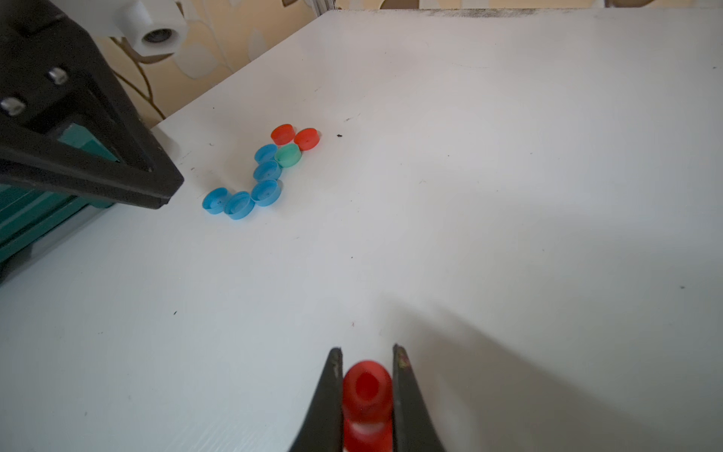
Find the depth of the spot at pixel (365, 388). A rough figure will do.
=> Roughly 3 inches
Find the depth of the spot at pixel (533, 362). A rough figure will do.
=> Roughly 5 inches
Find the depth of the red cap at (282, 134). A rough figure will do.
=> Roughly 11 inches
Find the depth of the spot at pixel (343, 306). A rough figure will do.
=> Roughly 6 inches
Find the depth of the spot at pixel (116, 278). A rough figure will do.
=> Roughly 9 inches
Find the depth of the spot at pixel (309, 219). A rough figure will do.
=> Roughly 8 inches
